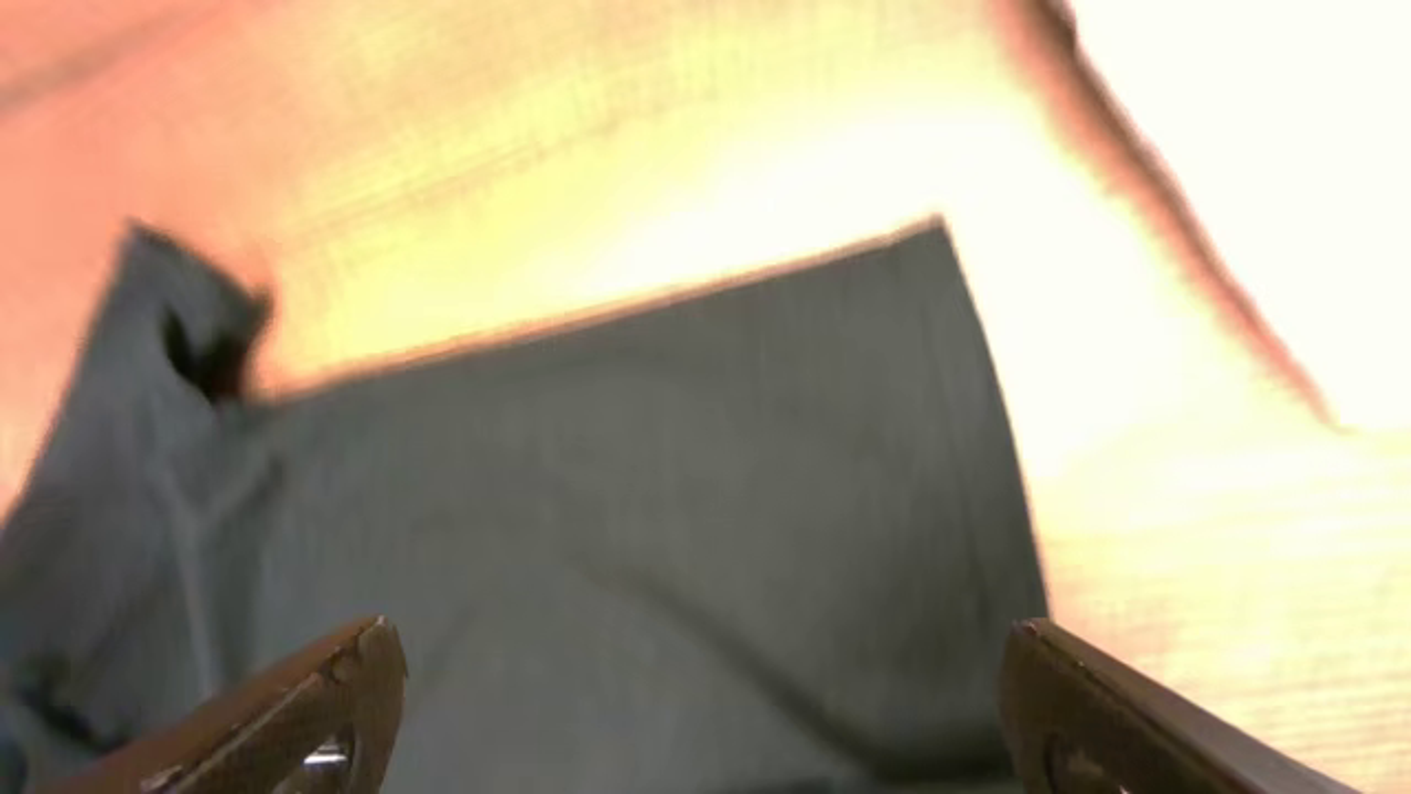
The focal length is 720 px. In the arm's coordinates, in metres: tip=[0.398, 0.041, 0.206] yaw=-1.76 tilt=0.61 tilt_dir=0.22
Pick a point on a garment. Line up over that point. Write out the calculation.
Garment: at (669, 514)
Spot straight below the gripper: (836, 541)
Gap right in the image ≈ -0.074 m
Gap up in the image ≈ 0.009 m
Image right, in the arm's axes = (cos(yaw), sin(yaw)) = (cos(-1.76), sin(-1.76)) = (-0.188, -0.982)
Image up, in the arm's axes = (-sin(yaw), cos(yaw)) = (0.982, -0.188)
Move = gap right * image right + gap up * image up = -0.074 * (-0.188, -0.982) + 0.009 * (0.982, -0.188) = (0.023, 0.071) m
Target = tip + move = (0.398, 0.041) + (0.023, 0.071) = (0.421, 0.112) m
Distance to move = sqrt(0.023^2 + 0.071^2) = 0.075 m
Lined up before moving (within 0.02 m)? 0.075 >= 0.02, so no
